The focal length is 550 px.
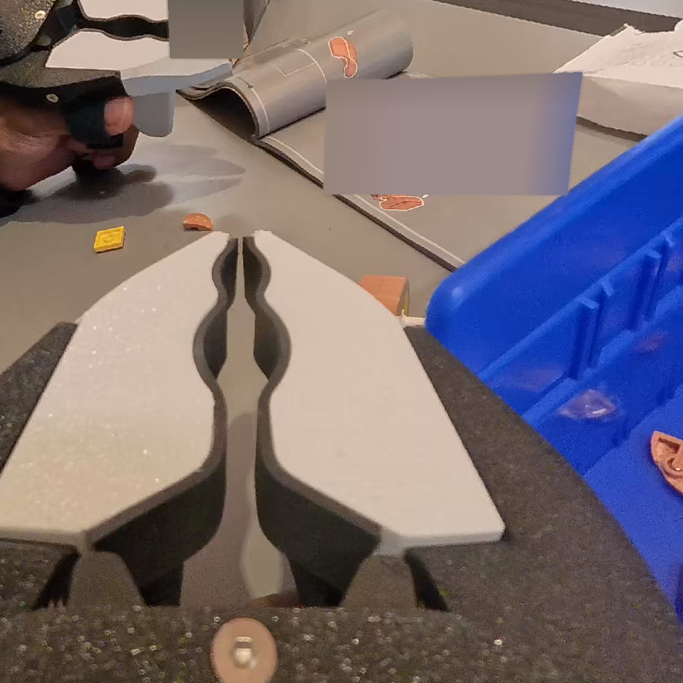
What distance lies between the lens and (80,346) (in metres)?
0.084

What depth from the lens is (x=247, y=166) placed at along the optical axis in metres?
0.337

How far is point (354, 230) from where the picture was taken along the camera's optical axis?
28.3 centimetres

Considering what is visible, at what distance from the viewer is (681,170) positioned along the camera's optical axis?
0.138 metres

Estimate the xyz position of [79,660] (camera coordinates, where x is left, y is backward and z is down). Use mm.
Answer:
(24, -49, 28)

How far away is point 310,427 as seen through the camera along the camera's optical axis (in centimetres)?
7.9

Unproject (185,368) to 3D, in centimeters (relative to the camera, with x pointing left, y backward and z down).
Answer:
(2.5, -8.4, 0.4)

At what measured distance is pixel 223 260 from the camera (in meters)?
0.110

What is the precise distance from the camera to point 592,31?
40.9 cm

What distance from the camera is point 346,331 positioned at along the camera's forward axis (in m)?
0.096

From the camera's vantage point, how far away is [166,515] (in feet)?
0.223

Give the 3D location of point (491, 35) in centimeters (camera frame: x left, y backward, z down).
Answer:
(-11.1, -42.7, -24.0)
